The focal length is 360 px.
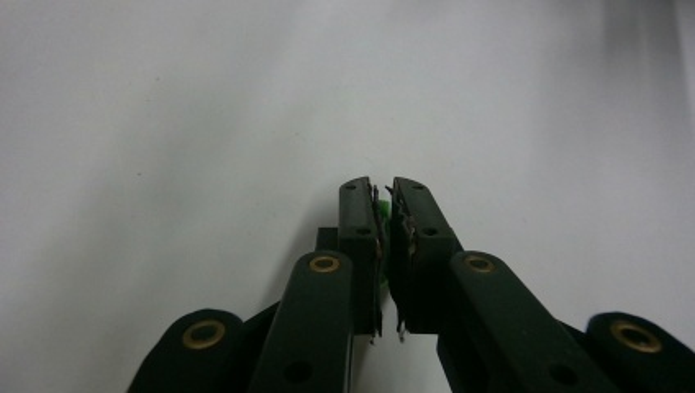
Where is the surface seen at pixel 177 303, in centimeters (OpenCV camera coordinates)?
(-4.6, 3.0, 9.7)

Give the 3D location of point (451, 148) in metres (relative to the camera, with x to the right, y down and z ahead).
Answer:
(0.039, -0.018, 0.130)

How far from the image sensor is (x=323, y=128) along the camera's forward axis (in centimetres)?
12.7

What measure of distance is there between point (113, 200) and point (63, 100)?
0.141 feet

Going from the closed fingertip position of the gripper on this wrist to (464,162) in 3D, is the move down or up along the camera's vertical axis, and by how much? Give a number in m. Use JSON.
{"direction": "up", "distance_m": 0.019}

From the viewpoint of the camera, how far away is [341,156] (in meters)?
0.12

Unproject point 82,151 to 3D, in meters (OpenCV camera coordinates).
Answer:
(-0.083, -0.014, 0.111)

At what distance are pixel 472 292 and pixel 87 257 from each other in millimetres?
101

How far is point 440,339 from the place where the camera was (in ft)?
0.26

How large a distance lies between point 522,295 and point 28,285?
12.0cm

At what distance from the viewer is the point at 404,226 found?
0.274 feet

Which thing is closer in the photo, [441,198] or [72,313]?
[72,313]

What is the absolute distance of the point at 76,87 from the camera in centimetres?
12.0

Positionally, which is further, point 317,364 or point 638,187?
point 638,187

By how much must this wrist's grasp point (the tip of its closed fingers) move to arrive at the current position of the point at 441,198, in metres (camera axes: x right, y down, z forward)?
(0.022, -0.006, 0.009)

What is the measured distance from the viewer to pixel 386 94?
13.7 centimetres

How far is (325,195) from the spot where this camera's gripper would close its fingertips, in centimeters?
1.9

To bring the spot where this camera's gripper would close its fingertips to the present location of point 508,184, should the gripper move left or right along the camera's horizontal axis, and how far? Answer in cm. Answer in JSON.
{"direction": "right", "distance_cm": 4.8}

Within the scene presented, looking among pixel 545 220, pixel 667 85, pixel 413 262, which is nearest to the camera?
pixel 413 262

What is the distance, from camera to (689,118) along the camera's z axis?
152 mm

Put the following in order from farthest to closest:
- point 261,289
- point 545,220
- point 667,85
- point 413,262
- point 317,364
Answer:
point 667,85 → point 545,220 → point 261,289 → point 413,262 → point 317,364

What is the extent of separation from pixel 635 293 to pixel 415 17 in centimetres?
13.5

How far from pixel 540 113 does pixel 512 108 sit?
1.2 centimetres

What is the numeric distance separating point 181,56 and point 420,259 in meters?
0.12

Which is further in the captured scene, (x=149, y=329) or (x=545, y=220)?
(x=545, y=220)

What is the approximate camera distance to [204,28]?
5.43 inches

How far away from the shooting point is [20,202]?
10.2cm
